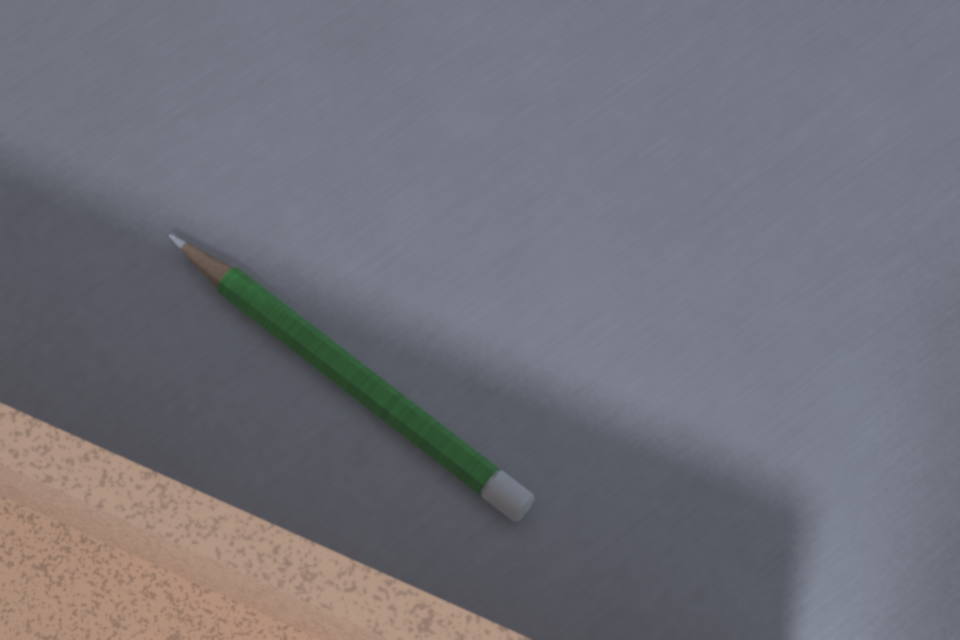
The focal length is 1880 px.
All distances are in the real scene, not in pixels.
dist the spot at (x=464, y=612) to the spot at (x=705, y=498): 14.7 cm
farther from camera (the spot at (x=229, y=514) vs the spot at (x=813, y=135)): the spot at (x=813, y=135)
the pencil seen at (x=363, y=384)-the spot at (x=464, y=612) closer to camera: the spot at (x=464, y=612)
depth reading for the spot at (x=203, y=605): 55.1 cm
